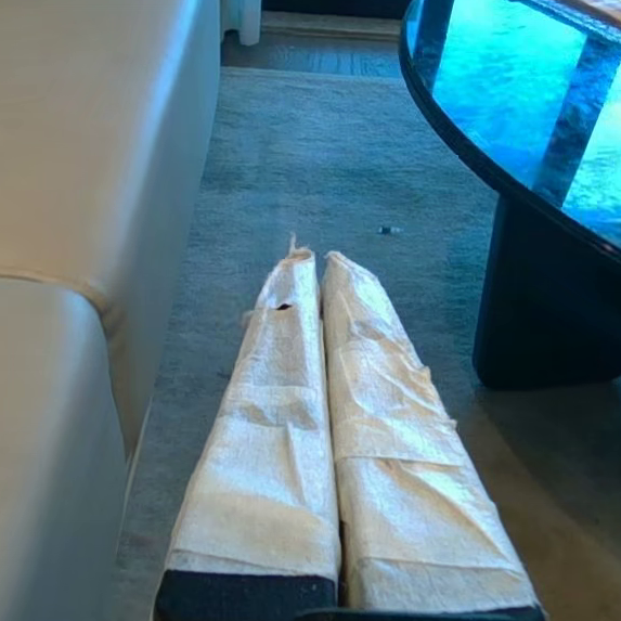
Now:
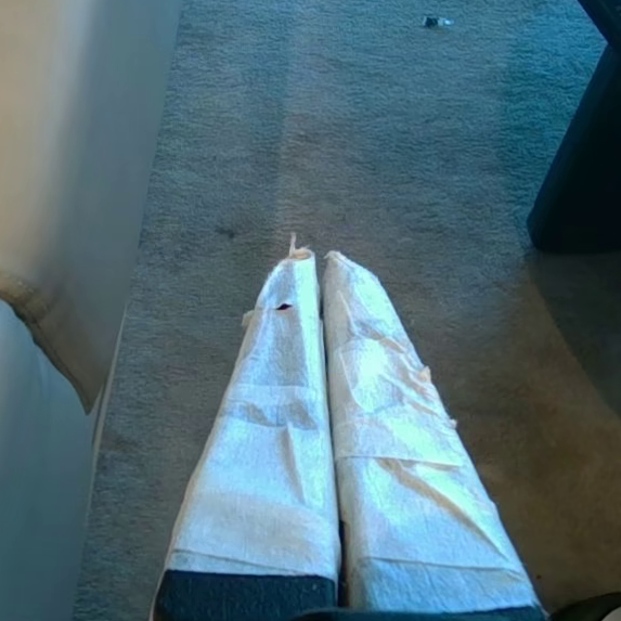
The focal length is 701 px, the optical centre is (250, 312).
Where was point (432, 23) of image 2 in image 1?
[387, 230]
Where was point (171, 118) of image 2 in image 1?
[182, 296]
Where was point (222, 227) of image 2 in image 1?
[224, 372]
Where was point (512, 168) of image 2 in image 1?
[458, 329]
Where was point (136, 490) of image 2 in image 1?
[148, 581]
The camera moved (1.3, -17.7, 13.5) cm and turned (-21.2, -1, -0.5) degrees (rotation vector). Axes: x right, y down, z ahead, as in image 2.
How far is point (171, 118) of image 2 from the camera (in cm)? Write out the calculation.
Same point in image 1: (182, 296)
Lens distortion: small
With the camera's turn undone = (182, 296) rotated by (21.2, 1, 0.5) degrees = (191, 21)
Disparity in y = 21 - 118 = -97 px
Pixels from centre = 21 - 312 = -291 px
Depth = (focal length × move down - pixels from centre × move ahead) / disparity = (701 × (-17.7) - (-291) × 13.5) / (-97) = (-12407.7 - (-3928.5)) / (-97) = -8479.2 / (-97) = 87.4 cm
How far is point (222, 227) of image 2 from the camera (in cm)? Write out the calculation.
Same point in image 1: (224, 372)
Lens distortion: small
With the camera's turn undone = (224, 372) rotated by (21.2, 1, 0.5) degrees = (236, 107)
Disparity in y = 107 - 227 = -120 px
Pixels from centre = 107 - 312 = -205 px
Depth = (focal length × move down - pixels from centre × move ahead) / disparity = (701 × (-17.7) - (-205) × 13.5) / (-120) = (-12407.7 - (-2767.5)) / (-120) = -9640.2 / (-120) = 80.3 cm
